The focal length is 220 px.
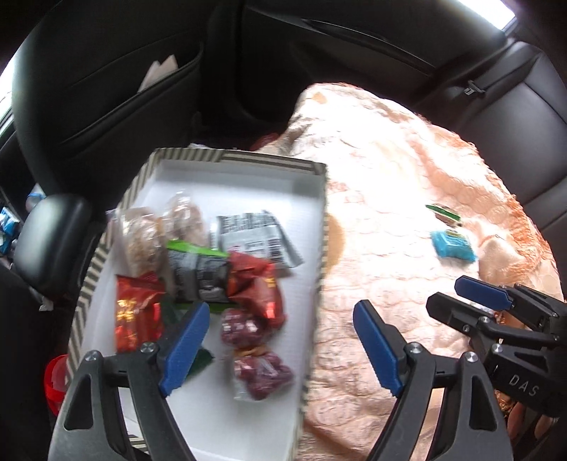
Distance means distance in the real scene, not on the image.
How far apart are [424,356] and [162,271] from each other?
0.207 meters

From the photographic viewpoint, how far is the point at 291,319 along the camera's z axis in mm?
188

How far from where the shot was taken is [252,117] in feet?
2.155

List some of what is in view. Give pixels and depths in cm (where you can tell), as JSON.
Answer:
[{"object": "black armrest", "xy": [50, 241]}, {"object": "grey barcode packet", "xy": [255, 238], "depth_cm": 20.1}, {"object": "pocket", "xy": [106, 89]}, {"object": "black-and-green packet", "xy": [198, 273], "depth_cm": 16.6}, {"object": "red packet", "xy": [136, 312], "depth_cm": 13.2}, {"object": "striped box", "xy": [234, 158], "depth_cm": 24.5}]

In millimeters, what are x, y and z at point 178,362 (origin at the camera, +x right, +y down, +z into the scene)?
(-41, 47, 70)

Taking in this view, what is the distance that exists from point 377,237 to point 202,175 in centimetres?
22.7

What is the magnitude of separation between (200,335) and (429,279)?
23.8 cm

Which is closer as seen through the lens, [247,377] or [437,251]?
[247,377]

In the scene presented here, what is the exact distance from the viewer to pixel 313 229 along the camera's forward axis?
233 millimetres

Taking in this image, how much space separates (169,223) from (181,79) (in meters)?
0.336

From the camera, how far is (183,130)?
41.5 centimetres

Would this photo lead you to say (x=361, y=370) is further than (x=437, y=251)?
No

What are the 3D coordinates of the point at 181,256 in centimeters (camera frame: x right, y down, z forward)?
(-8.4, 1.1, 17.2)

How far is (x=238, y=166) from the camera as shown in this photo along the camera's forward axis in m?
0.252

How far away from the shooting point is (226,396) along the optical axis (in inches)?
5.94

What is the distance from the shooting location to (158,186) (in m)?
0.249

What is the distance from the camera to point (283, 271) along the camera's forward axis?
0.210 metres

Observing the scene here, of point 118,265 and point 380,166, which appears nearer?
point 118,265
